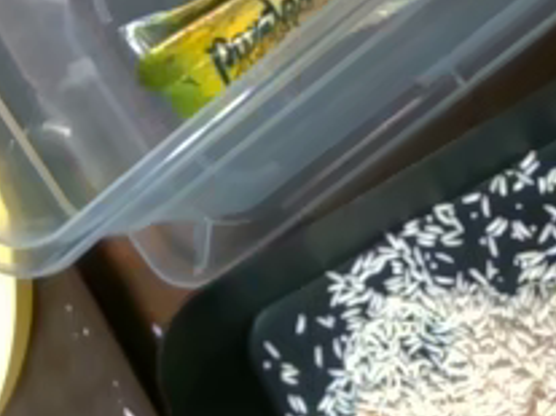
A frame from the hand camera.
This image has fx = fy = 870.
### what depth is point (x=232, y=216) at
[inches]
11.8 in

### please estimate depth for point (x=162, y=229)
[inches]
12.3 in

### depth of point (x=476, y=41)
[inches]
10.2 in

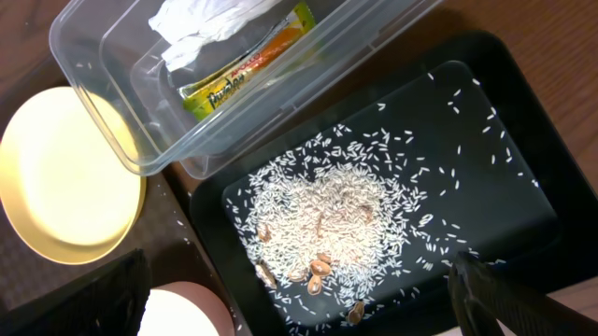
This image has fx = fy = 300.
### what depth is point (x=105, y=21) at
[inches]
8.9 in

### please estimate depth for point (x=268, y=31)
[inches]
10.5 in

### depth of point (x=262, y=88)
[inches]
7.1 in

